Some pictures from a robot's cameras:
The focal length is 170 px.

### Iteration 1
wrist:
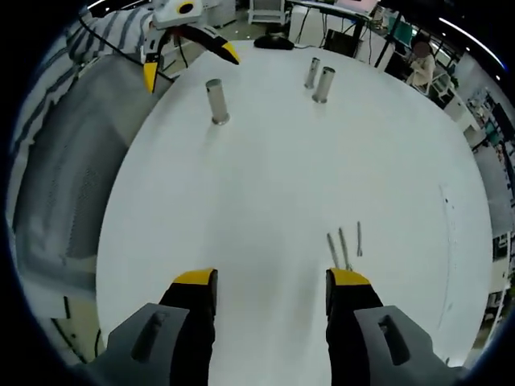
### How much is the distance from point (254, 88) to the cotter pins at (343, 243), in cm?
27.2 centimetres


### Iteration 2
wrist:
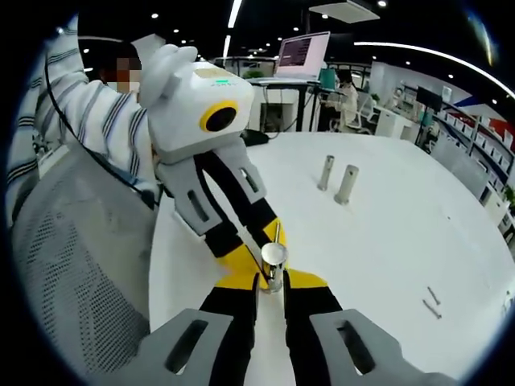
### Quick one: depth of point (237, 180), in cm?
14.3 centimetres

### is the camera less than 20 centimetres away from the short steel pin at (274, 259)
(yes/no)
yes

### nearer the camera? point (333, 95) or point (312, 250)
point (312, 250)


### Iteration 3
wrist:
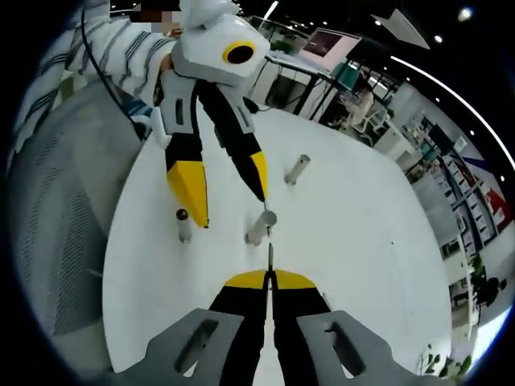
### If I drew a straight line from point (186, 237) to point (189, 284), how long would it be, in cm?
5.8 centimetres

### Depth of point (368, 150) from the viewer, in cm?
66.7 centimetres


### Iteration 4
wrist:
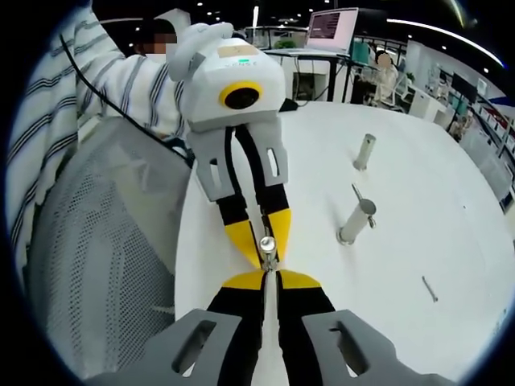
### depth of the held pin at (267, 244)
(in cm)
12.2 centimetres

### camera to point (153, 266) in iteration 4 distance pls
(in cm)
16.4 centimetres

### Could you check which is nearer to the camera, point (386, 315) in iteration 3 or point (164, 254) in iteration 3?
point (164, 254) in iteration 3


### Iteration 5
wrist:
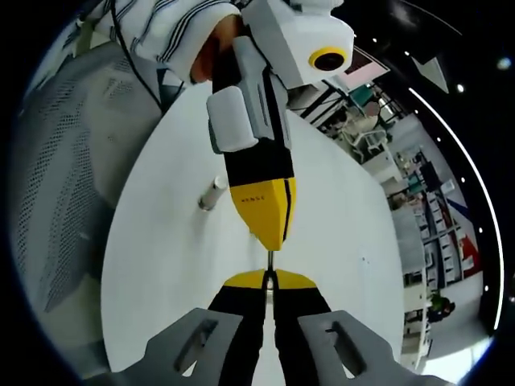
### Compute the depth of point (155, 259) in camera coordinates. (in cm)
16.1 centimetres

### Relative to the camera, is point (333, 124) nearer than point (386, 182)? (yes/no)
yes

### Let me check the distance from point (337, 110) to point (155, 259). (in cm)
238.5 centimetres

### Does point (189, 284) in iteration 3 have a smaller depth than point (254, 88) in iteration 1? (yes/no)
yes

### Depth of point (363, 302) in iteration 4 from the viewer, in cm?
13.5 centimetres


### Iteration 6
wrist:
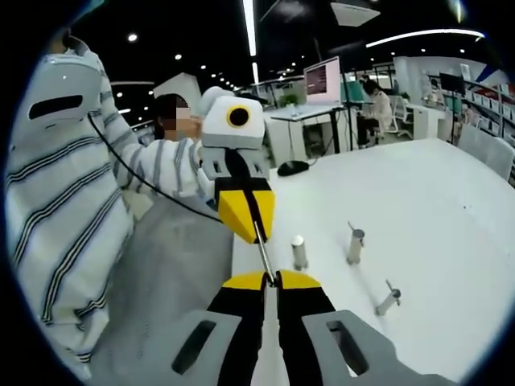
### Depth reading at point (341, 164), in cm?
54.3 centimetres

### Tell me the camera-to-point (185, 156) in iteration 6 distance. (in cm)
27.4 centimetres

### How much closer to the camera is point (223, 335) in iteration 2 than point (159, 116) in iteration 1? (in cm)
17.7 centimetres

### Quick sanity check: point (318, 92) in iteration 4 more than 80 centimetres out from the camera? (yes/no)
yes

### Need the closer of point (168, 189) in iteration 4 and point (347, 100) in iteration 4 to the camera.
point (168, 189) in iteration 4

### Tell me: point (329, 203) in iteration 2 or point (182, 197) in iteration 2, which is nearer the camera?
point (182, 197) in iteration 2

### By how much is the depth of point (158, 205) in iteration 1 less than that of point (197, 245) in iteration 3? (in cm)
2.9 centimetres

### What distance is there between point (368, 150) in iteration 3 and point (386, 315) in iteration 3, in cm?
68.0 centimetres

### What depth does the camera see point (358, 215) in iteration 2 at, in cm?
24.0 centimetres

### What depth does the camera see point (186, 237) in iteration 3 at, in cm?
18.6 centimetres

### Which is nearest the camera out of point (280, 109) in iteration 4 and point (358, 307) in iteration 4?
point (358, 307) in iteration 4

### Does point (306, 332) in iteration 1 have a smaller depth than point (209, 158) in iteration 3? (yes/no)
yes

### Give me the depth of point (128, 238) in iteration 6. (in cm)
18.7 centimetres

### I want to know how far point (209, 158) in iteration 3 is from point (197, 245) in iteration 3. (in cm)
16.1 centimetres

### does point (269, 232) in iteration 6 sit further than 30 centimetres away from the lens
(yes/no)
no

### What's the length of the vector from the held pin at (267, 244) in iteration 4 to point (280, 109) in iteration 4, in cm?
39.4 centimetres

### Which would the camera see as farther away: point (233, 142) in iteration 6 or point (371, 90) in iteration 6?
point (371, 90) in iteration 6

